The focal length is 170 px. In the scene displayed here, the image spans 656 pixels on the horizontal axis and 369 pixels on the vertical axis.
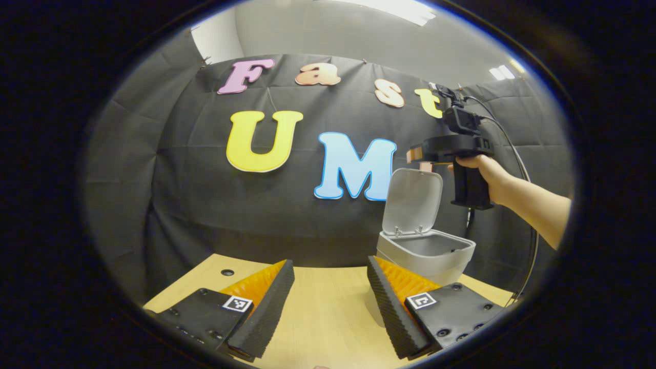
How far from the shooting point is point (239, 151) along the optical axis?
61.3 cm

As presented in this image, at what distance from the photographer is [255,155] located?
0.632m

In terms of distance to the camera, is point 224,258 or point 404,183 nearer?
point 404,183

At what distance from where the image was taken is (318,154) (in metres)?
0.712

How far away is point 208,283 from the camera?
0.384m

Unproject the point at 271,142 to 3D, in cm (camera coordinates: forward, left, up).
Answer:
(66.4, 24.2, 22.7)

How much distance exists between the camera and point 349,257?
745 millimetres

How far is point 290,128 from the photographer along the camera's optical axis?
672 millimetres

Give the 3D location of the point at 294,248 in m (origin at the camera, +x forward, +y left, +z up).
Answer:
(0.685, 0.146, -0.308)

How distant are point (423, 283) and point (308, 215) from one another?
0.637 m

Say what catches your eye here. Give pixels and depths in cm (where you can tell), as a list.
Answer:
- bin [428,250]
- table [318,312]
- upright lid [413,201]: 45.3 cm

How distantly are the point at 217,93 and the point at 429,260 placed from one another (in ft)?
3.752

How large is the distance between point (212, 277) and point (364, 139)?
98.9 cm

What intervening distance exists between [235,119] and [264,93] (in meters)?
0.218

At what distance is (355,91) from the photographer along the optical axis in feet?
2.470

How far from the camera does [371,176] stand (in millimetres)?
755

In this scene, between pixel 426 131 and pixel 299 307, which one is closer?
pixel 299 307
